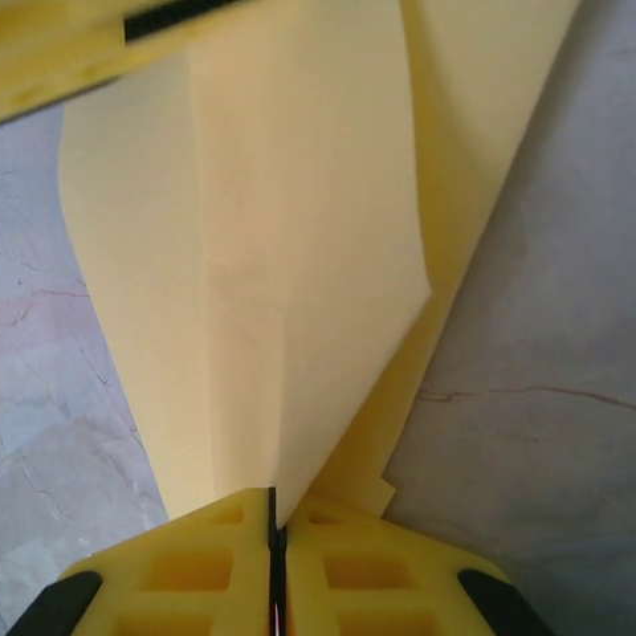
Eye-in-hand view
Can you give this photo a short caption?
Gripper at a folded paper-like sheet
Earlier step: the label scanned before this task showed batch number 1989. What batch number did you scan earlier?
1989
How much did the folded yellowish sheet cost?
I can't tell its price from a photo.
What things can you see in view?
Folded yellowish sheet, yellow gripper parts, marbled surface
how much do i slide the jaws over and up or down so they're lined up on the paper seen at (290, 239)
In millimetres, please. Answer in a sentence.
Move the gripper 1 millimeter to the right and 50 millimeters up.
